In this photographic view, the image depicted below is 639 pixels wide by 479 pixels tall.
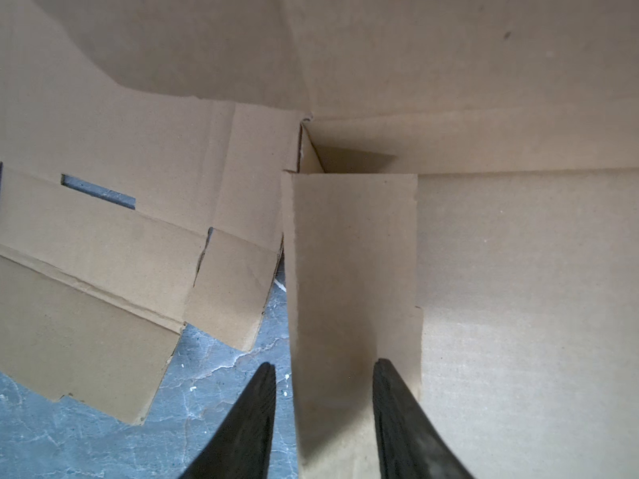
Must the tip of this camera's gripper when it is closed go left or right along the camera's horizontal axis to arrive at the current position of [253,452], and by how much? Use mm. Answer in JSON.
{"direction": "left", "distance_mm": 17}

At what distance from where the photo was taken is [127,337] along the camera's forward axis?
6.44 inches

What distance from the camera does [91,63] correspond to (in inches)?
6.17

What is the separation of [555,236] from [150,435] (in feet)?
0.827

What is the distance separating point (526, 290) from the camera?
122mm

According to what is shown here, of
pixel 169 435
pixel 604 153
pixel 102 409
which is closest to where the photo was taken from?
pixel 604 153

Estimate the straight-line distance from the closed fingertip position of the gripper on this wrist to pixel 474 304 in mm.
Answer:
81

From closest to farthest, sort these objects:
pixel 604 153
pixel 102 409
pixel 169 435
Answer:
pixel 604 153
pixel 102 409
pixel 169 435

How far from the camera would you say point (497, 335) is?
0.415 feet

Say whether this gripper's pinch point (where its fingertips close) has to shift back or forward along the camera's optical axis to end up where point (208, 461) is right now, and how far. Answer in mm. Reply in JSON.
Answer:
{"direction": "back", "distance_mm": 41}

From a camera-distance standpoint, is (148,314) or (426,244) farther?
(148,314)

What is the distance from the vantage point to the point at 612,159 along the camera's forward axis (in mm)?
108

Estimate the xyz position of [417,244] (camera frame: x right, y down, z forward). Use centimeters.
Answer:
(4.8, 0.2, 13.0)

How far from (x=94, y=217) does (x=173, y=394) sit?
0.114 m

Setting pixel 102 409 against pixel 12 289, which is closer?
pixel 102 409

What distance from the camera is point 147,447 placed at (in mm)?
182

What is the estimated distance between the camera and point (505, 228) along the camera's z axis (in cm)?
12.0

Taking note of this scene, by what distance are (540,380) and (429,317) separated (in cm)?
5.4

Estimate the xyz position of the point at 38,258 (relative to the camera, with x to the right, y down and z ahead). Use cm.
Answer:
(-18.5, 1.1, 18.0)

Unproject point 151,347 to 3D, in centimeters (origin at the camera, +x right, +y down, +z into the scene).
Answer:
(-9.7, 5.8, 16.1)

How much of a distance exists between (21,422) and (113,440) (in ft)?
0.271

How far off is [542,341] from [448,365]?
4.2 cm

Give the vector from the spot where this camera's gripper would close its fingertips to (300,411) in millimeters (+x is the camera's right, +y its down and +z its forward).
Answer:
(-6, 2, -12)

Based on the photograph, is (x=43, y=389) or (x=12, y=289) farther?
(x=12, y=289)

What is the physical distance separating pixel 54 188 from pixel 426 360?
242mm

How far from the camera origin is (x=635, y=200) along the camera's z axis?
0.108 meters

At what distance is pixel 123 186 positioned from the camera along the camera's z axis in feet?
0.530
